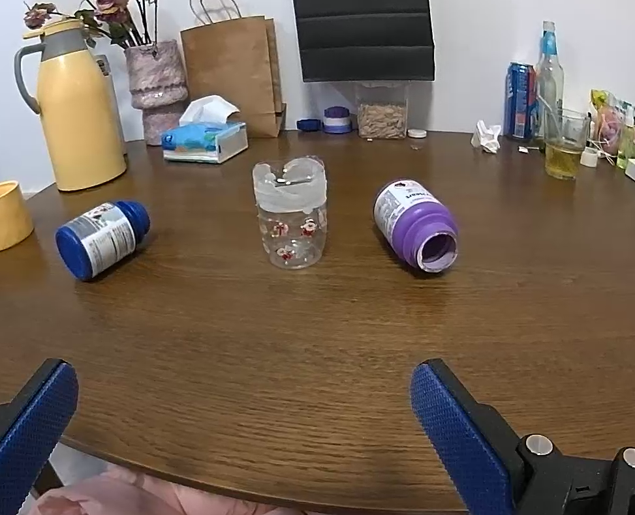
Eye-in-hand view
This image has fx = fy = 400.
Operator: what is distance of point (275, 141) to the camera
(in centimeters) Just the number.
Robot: 80.6
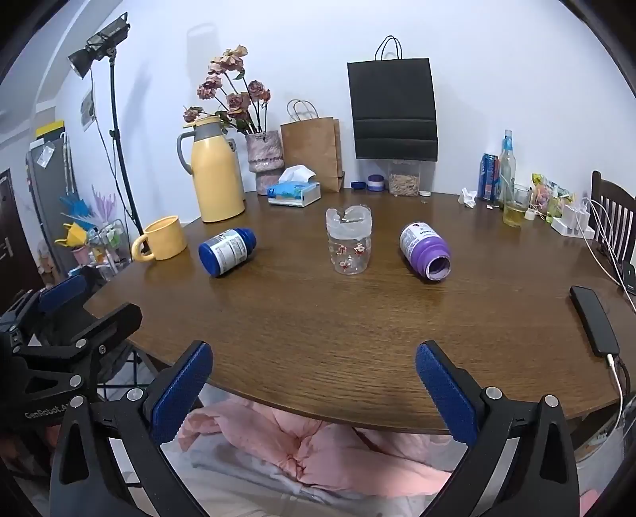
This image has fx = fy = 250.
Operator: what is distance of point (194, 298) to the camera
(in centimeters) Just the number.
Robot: 36.1
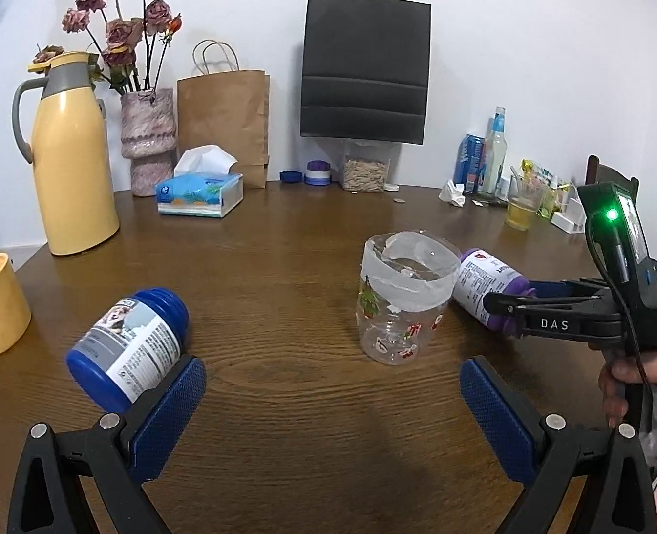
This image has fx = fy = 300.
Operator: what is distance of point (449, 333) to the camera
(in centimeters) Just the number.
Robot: 27.1
